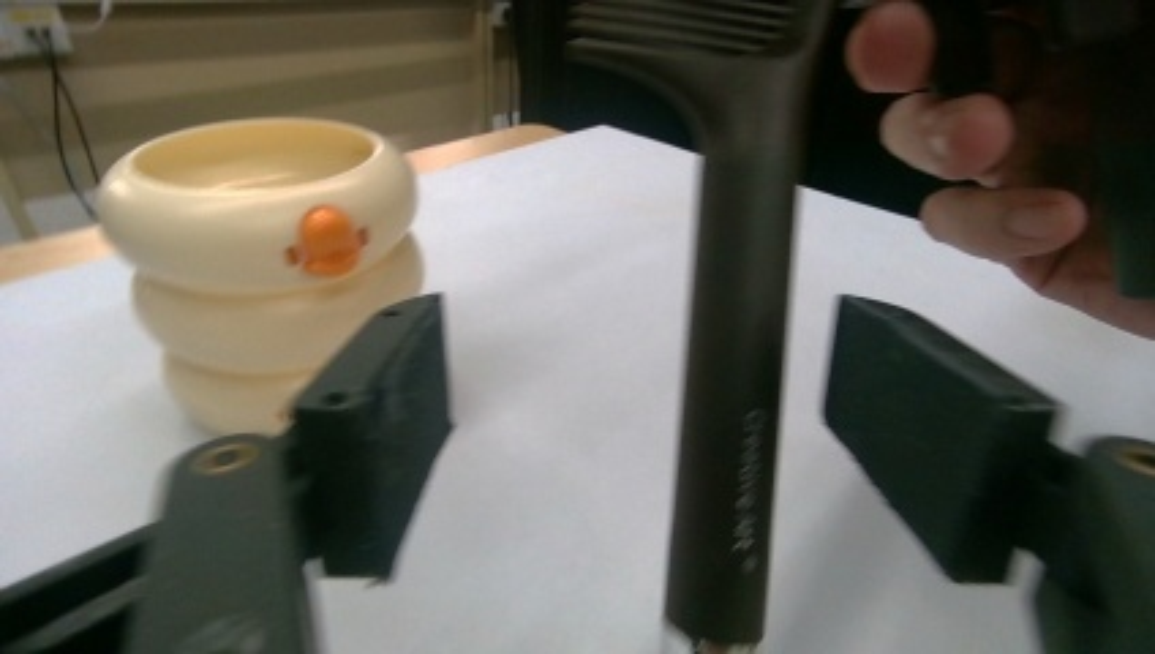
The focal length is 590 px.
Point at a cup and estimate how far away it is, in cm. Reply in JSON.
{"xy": [254, 211], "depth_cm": 17.6}
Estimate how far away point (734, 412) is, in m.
0.105
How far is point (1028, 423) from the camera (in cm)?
6.7
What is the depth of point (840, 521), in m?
0.217
